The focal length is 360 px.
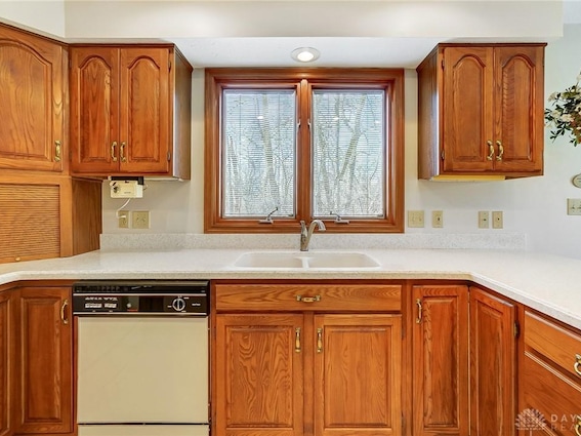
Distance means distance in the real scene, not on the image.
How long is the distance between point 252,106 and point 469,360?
6.47ft

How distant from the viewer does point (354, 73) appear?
7.67ft

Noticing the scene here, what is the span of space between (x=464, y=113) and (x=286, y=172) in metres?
1.15

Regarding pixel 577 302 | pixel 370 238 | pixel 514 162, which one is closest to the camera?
pixel 577 302

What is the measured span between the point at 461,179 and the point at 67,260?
7.67 ft

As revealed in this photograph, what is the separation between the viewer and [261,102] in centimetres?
245

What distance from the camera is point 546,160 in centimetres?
232

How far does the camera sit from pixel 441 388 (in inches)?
65.1

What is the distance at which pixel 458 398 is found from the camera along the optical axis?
164 centimetres

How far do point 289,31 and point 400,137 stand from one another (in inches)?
38.2

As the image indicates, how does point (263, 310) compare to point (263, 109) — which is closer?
point (263, 310)

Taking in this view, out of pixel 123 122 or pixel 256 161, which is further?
pixel 256 161

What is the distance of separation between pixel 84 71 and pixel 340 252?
1.82 metres

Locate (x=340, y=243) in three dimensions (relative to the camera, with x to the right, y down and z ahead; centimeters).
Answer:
(34, 17, 236)

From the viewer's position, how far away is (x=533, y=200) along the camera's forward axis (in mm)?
2338

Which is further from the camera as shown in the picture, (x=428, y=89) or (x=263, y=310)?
(x=428, y=89)

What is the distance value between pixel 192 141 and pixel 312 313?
1.42m

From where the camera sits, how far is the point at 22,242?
77.5 inches

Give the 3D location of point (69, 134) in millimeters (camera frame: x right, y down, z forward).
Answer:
(-1246, -468, 2051)

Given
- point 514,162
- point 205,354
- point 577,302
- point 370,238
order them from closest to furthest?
point 577,302, point 205,354, point 514,162, point 370,238

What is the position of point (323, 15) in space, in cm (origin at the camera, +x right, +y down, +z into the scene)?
(18, -109, 193)

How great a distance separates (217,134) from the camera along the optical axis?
7.93 feet

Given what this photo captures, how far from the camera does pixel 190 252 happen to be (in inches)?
87.6
